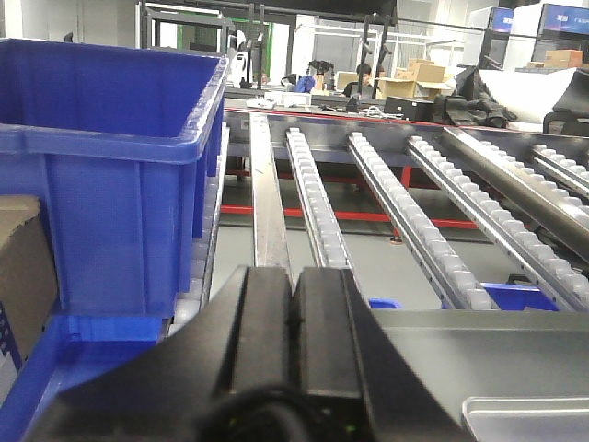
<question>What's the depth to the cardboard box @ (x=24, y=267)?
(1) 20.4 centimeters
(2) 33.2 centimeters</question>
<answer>(2) 33.2 centimeters</answer>
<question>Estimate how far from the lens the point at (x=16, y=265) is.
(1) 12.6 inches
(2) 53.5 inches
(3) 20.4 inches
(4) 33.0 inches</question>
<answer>(1) 12.6 inches</answer>
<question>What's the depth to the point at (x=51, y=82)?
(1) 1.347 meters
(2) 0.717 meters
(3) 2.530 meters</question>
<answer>(2) 0.717 meters</answer>
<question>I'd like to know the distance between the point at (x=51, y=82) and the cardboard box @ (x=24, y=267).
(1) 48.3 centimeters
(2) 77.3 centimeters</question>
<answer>(1) 48.3 centimeters</answer>
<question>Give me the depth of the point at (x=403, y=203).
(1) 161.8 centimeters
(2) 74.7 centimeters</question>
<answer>(2) 74.7 centimeters</answer>
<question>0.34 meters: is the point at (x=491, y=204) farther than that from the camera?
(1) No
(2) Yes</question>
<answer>(2) Yes</answer>
